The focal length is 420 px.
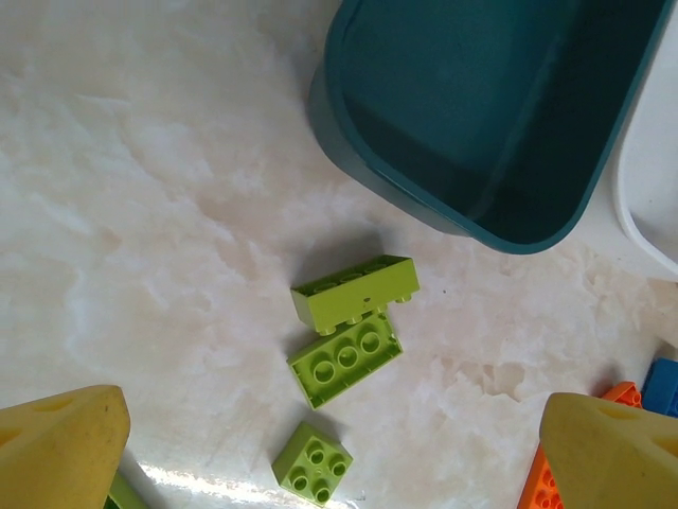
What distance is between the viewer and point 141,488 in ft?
0.705

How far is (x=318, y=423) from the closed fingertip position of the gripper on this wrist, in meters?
0.168

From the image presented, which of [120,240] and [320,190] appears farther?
[320,190]

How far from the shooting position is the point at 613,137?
0.228 metres

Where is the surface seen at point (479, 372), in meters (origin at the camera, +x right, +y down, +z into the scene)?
(0.103, 0.080, 0.289)

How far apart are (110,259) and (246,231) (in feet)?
0.223

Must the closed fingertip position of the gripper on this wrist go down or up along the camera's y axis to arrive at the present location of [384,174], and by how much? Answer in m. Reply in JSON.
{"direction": "up", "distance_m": 0.071}

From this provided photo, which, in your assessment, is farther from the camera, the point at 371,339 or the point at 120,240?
the point at 371,339

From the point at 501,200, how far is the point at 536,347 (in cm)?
11.7

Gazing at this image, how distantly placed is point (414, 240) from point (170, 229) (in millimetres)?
145

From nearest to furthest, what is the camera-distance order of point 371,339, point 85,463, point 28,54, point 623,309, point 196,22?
point 85,463, point 28,54, point 196,22, point 371,339, point 623,309

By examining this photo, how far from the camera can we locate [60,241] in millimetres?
196

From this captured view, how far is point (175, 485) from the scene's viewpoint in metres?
0.221

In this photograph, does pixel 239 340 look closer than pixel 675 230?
Yes

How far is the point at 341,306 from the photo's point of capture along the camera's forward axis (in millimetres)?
215

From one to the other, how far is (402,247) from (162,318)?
14.4 centimetres

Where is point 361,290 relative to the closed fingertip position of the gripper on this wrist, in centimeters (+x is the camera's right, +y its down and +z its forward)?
(1.5, -1.8, 12.5)

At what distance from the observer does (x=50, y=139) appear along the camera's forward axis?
0.192 meters

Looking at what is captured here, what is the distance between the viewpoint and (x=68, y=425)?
0.245ft

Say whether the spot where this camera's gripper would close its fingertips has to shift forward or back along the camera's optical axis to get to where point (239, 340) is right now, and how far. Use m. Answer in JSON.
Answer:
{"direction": "forward", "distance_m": 0.135}

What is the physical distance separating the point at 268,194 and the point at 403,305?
0.109 metres

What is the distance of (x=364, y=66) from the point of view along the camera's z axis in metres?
0.242

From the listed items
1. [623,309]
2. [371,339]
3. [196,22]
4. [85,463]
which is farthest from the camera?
[623,309]

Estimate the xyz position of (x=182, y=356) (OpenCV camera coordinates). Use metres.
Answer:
(-0.079, 0.052, 0.219)

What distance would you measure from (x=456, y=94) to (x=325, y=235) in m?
0.125

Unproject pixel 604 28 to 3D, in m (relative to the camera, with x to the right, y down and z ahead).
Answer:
(0.177, -0.149, 0.268)

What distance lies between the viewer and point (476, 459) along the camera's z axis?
0.293 meters
